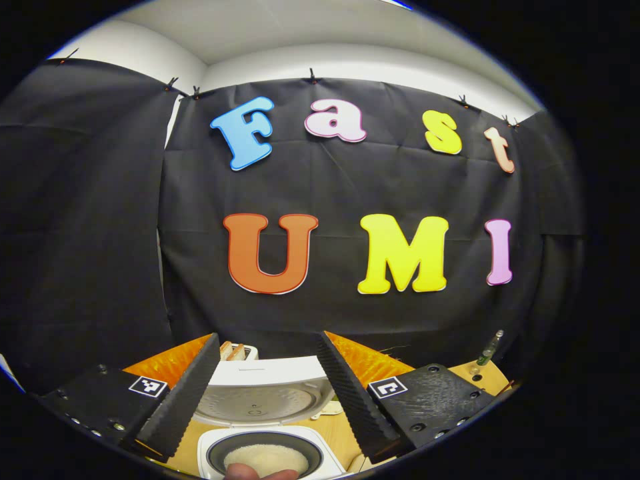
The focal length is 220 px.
1. what's the real distance point column 163, row 318 to point column 283, row 83
Use centimeters. Round it.
~115 cm.
2. Of point column 283, row 83 and point column 163, row 318, which is a longer way from the camera?
Point column 283, row 83.
3. At what distance from the camera does point column 358, row 322 appear, in centimeters? Round it.
~64 cm.
4. Between point column 389, row 210 and point column 264, row 103, what's the distance, in centimeters? Round it.
~64 cm.
